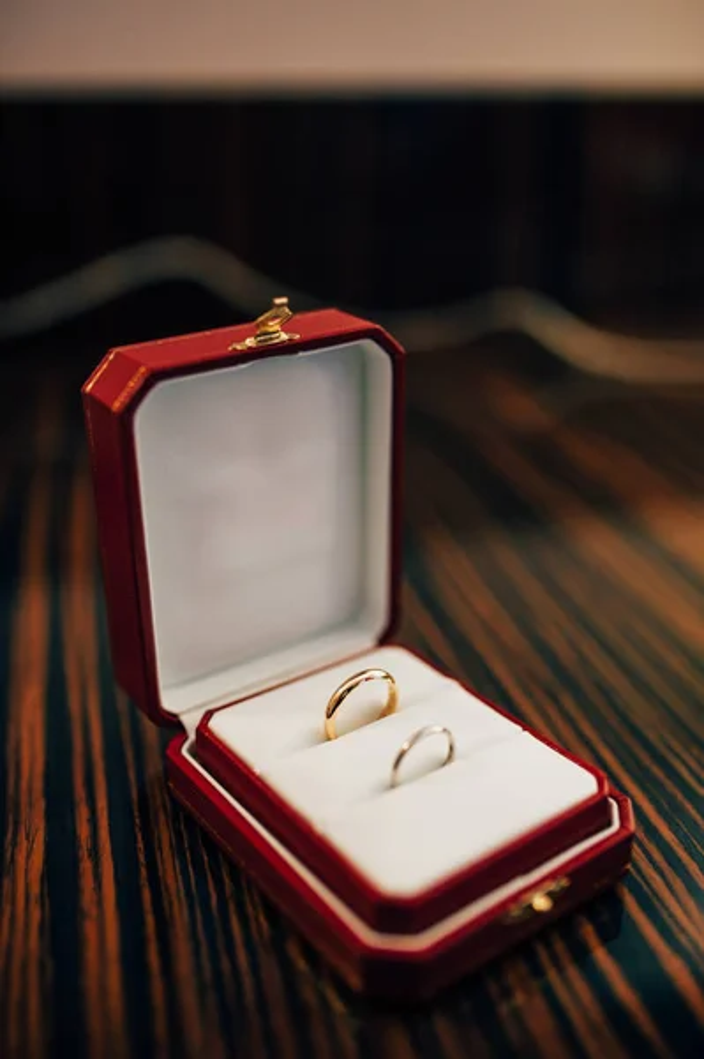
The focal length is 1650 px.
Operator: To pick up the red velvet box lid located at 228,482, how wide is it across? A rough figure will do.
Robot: 87 mm
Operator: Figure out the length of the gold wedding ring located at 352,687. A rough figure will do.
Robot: 19 mm
